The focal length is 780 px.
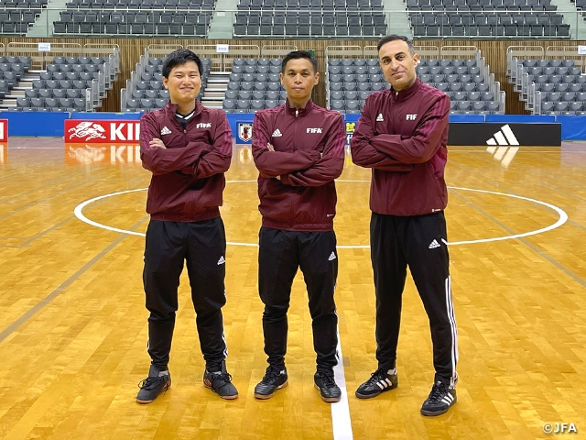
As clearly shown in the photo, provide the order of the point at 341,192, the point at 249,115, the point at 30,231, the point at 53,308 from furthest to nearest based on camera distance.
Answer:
the point at 249,115, the point at 341,192, the point at 30,231, the point at 53,308

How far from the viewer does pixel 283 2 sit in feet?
88.9

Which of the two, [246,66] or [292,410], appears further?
[246,66]

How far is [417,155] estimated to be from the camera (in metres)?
3.69

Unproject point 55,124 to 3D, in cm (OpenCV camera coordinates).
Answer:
(-679, -273, 2228)

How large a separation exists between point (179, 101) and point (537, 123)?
17899 millimetres

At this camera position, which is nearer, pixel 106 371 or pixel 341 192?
pixel 106 371

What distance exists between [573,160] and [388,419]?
45.9 feet

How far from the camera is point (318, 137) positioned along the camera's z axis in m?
3.98

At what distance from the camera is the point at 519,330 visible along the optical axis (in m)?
5.01

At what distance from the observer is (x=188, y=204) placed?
12.7 ft

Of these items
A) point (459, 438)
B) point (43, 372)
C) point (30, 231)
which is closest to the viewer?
point (459, 438)

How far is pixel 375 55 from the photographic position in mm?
25641

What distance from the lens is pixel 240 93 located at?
2308 centimetres

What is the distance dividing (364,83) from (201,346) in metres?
20.2

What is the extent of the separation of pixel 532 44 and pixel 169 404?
79.2ft

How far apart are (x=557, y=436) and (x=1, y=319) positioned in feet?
11.7

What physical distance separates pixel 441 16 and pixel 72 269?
21.5 m

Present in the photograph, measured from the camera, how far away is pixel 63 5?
1090 inches

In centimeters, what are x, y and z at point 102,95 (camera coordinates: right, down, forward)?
(-591, -384, 2414)

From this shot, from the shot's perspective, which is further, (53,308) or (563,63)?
(563,63)

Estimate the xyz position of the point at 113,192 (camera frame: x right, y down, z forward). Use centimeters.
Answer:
(-259, -39, 1128)

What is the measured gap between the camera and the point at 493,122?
20344mm
